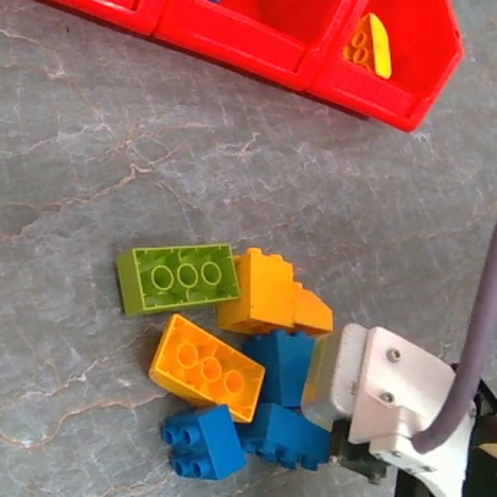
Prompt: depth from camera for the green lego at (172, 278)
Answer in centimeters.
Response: 29.3

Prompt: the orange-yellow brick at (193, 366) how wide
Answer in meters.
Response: 0.035

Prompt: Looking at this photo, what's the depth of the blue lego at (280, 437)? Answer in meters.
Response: 0.294

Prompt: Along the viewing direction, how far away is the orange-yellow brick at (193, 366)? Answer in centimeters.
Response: 29.2

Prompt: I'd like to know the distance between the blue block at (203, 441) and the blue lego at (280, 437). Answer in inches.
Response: 1.9

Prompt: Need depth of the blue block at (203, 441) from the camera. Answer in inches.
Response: 10.6

